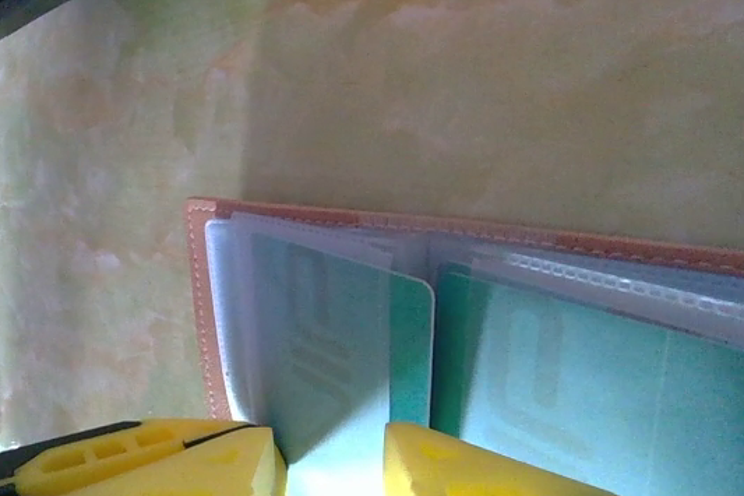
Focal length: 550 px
- Lining up with the teal credit card at (642, 411) — what's the left/right and up/down move for the gripper in mm?
= 48 to the right, then 13 up
